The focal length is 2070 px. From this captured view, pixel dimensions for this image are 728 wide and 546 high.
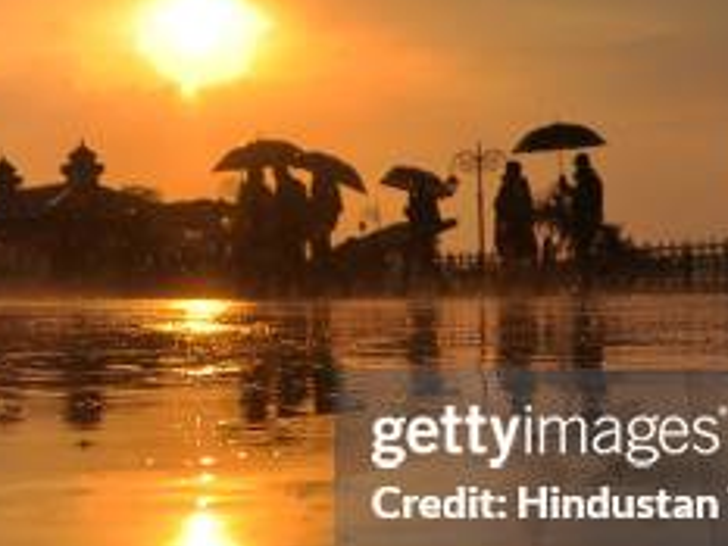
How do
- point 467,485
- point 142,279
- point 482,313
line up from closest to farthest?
1. point 467,485
2. point 482,313
3. point 142,279

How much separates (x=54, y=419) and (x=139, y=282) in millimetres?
53595

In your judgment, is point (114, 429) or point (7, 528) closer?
point (7, 528)

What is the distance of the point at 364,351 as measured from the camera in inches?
520

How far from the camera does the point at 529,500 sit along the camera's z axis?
16.6 ft

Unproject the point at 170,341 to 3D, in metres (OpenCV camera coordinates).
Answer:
(-1.44, 0.51, 15.41)

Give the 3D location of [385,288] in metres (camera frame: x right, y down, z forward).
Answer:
(0.49, 0.36, 47.99)

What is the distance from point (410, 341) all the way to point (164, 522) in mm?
10231

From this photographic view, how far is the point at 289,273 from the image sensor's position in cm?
3551

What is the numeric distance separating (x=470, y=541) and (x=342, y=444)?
2290 millimetres

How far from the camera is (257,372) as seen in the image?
10.8 m

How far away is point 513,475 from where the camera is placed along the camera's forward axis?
18.5 feet

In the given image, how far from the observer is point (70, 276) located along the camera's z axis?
66520 mm

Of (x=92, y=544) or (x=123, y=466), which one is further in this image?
(x=123, y=466)

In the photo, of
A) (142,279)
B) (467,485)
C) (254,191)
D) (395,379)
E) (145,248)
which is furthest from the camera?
(145,248)

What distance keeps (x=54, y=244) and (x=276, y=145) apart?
37422 millimetres

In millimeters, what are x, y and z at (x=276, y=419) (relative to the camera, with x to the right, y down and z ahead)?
(-321, 539, 7613)

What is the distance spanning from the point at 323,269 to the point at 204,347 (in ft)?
79.7

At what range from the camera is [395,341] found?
14.9m

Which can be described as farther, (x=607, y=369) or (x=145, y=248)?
(x=145, y=248)

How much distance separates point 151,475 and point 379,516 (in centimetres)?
105

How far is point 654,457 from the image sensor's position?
618cm

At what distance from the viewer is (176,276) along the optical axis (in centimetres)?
6480
